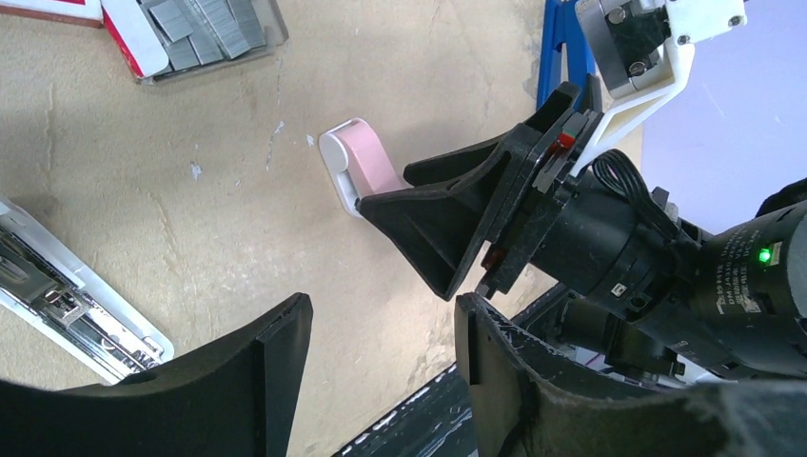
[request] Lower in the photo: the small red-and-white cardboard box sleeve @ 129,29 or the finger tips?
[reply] The finger tips are lower in the photo.
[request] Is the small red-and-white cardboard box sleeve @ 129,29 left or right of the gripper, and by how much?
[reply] To be in line with the small red-and-white cardboard box sleeve @ 129,29, the fingertips should slide 11.1 centimeters to the left.
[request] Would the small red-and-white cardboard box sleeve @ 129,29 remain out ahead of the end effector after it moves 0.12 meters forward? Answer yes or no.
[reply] No
